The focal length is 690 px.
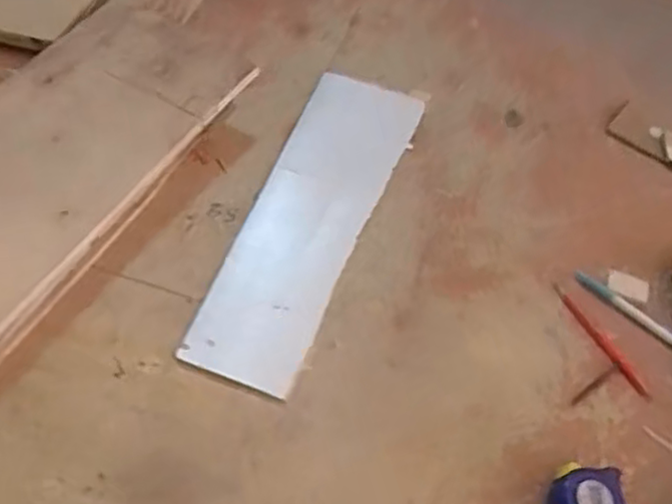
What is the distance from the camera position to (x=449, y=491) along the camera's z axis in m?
0.565

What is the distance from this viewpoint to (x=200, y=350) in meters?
0.607

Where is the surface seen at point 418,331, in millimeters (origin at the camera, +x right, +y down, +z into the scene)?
(77, 75, 657)

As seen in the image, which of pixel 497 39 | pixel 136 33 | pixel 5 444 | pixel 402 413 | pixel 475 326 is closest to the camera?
pixel 5 444

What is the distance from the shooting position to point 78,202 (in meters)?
0.610

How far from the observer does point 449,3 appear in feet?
3.262

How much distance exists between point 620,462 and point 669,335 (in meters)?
0.151

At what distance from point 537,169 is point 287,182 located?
0.291 metres

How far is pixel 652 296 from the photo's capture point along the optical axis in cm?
70.6

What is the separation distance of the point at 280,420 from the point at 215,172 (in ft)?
0.989

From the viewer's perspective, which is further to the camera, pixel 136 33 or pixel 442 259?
pixel 136 33

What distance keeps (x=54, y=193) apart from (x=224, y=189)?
0.183 meters

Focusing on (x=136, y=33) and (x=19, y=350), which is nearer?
(x=19, y=350)

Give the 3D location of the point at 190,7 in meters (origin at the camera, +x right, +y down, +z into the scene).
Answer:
(-0.200, -0.338, 0.932)

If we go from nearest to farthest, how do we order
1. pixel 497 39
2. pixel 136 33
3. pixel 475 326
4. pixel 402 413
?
pixel 402 413 < pixel 475 326 < pixel 136 33 < pixel 497 39

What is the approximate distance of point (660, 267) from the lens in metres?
0.727

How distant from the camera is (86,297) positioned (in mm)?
634

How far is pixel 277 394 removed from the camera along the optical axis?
1.953ft

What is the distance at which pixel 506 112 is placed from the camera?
2.884ft

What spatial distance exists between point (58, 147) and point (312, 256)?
27.7 centimetres

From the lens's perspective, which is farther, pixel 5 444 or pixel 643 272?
pixel 643 272

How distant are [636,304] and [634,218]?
0.115 meters

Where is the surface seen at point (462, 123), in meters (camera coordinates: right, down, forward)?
(0.154, -0.157, 0.846)
